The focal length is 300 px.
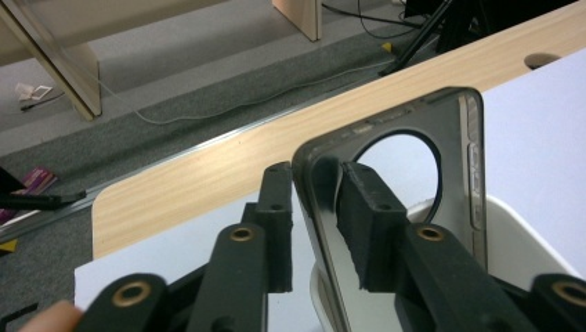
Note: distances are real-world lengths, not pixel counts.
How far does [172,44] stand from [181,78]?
382mm

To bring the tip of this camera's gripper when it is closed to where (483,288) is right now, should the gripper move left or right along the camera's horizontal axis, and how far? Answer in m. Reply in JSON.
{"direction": "right", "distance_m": 0.025}

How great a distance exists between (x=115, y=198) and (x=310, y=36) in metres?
1.600

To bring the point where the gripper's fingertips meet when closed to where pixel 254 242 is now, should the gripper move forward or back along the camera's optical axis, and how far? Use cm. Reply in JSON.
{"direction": "back", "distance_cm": 4.6}

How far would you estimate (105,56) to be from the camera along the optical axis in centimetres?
182.6

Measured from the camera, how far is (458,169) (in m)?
0.117

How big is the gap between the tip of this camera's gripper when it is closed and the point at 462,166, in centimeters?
5.8

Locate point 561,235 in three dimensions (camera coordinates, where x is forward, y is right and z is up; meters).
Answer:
(0.219, 0.198, -0.051)

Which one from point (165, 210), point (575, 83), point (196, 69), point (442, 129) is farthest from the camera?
point (196, 69)

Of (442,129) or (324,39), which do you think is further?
(324,39)

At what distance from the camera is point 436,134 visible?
0.350 ft

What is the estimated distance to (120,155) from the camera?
1.298 metres

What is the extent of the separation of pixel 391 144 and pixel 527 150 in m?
0.119

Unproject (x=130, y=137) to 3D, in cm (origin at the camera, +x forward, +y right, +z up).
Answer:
(135.9, -73.9, 13.2)

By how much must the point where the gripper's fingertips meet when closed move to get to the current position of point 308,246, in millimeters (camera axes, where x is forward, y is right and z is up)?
(118, 3, -55)

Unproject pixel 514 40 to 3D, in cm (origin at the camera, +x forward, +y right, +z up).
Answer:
(41.0, 30.7, 17.4)

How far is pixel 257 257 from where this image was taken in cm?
6.3

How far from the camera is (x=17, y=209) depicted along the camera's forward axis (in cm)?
107.5

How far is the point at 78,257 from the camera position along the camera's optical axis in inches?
40.45

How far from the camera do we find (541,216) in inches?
9.06

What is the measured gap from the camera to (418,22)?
62.51 inches

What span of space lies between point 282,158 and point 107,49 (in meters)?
2.069

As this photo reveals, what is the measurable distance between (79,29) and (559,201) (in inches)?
60.80

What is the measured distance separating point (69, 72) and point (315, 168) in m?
1.639

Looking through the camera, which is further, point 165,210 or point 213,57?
point 213,57

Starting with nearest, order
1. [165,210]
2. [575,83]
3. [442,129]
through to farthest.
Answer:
1. [442,129]
2. [165,210]
3. [575,83]

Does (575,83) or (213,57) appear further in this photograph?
(213,57)
